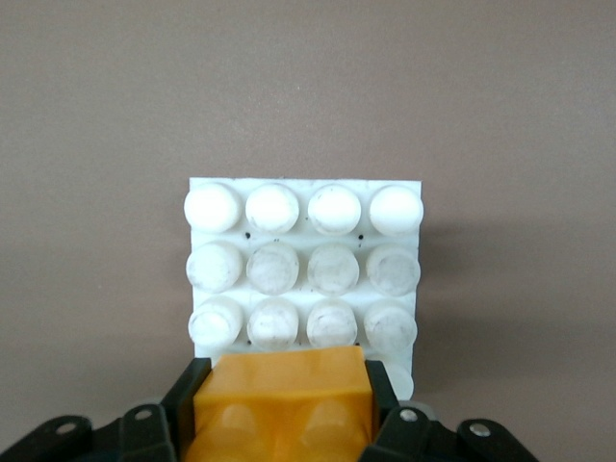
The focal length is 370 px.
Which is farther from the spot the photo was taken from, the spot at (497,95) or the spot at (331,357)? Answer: the spot at (497,95)
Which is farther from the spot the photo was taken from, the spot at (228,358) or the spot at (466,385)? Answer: the spot at (466,385)
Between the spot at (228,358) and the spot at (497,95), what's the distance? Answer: ~195 millimetres
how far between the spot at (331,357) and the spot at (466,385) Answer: ~120 millimetres
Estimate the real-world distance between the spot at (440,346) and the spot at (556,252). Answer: ~87 millimetres
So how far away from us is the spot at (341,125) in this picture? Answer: ~208 millimetres
